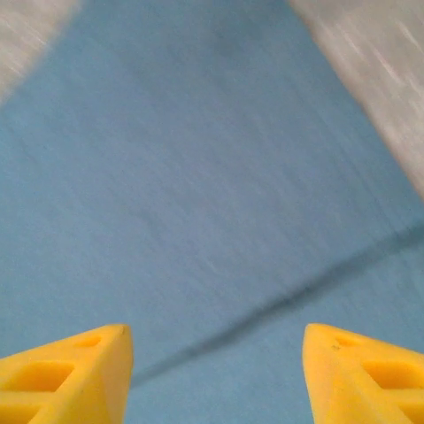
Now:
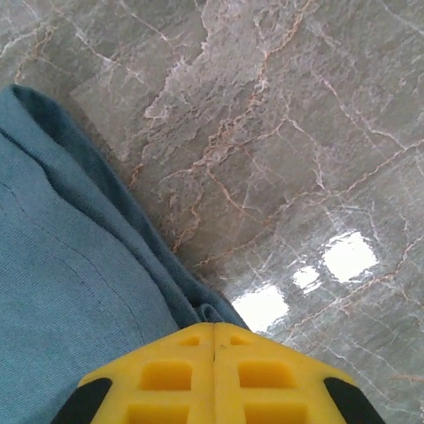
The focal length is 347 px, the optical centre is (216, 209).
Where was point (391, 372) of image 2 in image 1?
out of view
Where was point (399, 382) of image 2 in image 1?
out of view
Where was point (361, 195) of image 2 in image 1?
out of view
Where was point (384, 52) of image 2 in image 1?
out of view
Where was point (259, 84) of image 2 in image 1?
out of view
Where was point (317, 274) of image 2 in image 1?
out of view
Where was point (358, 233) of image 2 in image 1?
out of view
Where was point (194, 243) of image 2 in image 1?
out of view
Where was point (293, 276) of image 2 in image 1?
out of view
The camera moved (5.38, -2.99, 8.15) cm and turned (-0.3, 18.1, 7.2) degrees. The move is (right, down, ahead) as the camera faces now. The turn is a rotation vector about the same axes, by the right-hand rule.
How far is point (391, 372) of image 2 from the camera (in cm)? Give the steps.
Same point in image 1: out of view, so can't triangulate
Estimated depth ≈ 13.0 cm
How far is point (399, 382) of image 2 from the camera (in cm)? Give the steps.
Same point in image 1: out of view, so can't triangulate
Estimated depth ≈ 13.1 cm
